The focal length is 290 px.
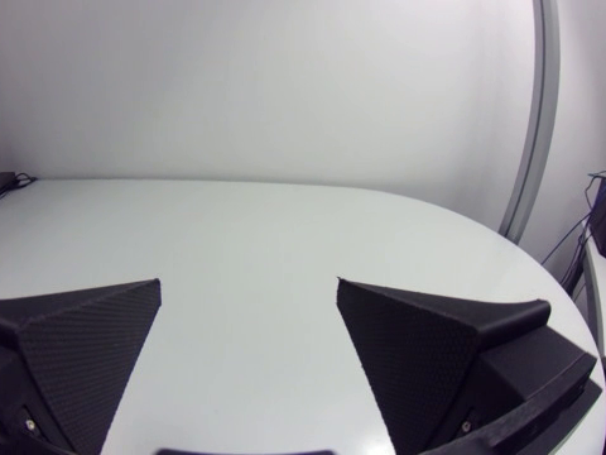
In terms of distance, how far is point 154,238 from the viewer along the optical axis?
49.9cm

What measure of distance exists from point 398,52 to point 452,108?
0.213m

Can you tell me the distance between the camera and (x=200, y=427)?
0.225 metres

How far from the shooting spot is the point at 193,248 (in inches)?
19.09

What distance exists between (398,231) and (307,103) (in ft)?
1.220

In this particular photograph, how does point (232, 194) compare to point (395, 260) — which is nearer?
point (395, 260)

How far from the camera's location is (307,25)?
21.92 inches

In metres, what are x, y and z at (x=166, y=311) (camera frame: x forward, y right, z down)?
(0.354, -0.185, 0.119)

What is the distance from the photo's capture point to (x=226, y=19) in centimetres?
53.8

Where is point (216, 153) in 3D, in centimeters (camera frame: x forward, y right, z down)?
(72.8, -22.8, -19.8)

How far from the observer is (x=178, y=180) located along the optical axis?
0.762 metres

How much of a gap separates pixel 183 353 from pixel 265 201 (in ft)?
1.387

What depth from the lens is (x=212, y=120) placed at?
0.678 meters

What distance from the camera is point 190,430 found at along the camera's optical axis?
220 millimetres

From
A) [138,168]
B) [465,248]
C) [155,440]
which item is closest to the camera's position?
[155,440]

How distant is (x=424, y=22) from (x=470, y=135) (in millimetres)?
337

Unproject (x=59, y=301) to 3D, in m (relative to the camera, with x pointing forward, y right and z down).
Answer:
(0.052, -0.060, 0.020)

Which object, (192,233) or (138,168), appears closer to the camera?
(192,233)

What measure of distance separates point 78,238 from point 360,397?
23.14 inches

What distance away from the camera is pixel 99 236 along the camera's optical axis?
1.579 feet

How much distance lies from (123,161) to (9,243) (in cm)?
42.8

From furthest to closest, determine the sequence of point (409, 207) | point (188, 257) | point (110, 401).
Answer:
point (409, 207) → point (188, 257) → point (110, 401)

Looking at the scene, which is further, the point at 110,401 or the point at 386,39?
the point at 386,39
